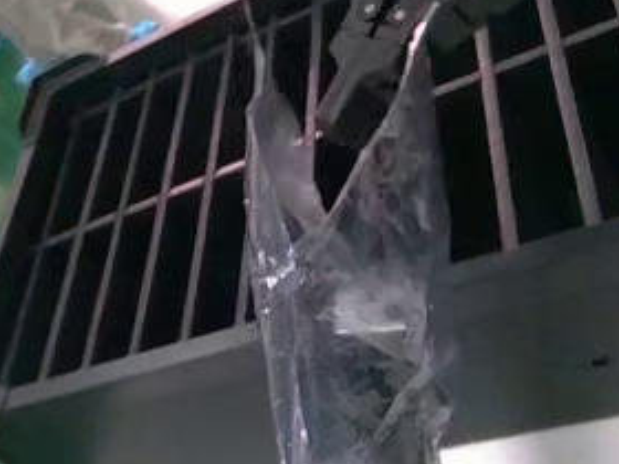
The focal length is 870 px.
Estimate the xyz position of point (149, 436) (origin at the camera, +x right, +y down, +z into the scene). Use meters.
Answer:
(-0.098, 0.124, 0.528)

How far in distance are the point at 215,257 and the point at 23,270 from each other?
16.9 cm

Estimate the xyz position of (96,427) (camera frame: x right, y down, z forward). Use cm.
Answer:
(-12.9, 11.8, 52.2)

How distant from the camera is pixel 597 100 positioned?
0.494m

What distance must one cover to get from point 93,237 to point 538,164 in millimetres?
309

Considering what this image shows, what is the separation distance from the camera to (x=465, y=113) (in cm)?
51.0

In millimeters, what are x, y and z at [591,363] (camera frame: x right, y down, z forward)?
(137, 64, 439)

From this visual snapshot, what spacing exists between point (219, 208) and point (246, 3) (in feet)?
0.576

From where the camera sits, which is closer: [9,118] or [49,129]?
[49,129]

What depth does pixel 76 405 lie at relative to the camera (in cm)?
49.8

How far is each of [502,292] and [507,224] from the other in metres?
0.046

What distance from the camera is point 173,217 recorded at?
585mm

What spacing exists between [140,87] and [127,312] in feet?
0.708

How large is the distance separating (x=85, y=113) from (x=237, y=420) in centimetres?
33.4

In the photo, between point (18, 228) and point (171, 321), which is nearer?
point (171, 321)

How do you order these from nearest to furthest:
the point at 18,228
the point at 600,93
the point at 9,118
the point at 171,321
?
the point at 600,93 < the point at 171,321 < the point at 18,228 < the point at 9,118

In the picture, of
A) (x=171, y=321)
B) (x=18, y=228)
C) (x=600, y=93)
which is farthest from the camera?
(x=18, y=228)

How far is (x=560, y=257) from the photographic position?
1.230 feet

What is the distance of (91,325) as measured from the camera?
592 mm

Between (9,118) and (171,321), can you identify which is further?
(9,118)

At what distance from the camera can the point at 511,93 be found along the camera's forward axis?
0.497 meters

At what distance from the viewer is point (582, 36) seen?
18.68 inches

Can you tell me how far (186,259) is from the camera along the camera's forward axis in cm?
57.5
